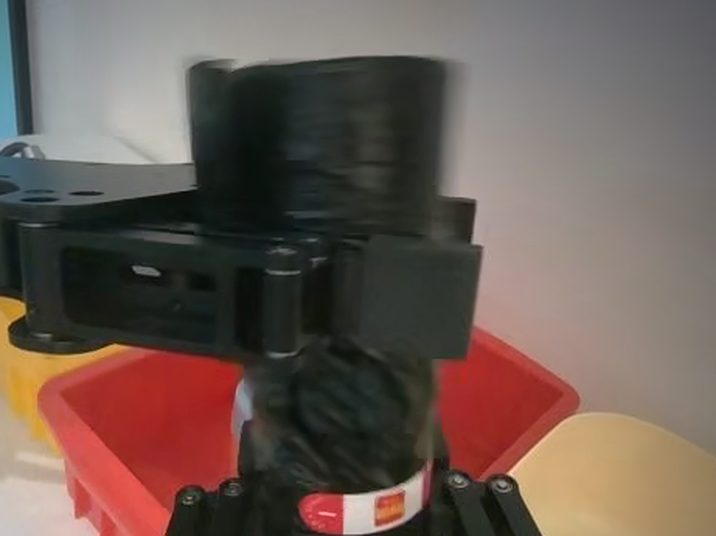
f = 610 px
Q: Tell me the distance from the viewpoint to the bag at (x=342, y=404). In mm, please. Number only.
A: 117
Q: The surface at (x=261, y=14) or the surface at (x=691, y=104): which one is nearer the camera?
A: surface at (x=691, y=104)
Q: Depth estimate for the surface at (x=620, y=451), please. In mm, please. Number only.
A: 336
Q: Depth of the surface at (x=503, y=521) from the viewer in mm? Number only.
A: 140
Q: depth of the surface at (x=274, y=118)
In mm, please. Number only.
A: 100
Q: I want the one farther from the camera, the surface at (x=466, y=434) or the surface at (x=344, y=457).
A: surface at (x=466, y=434)
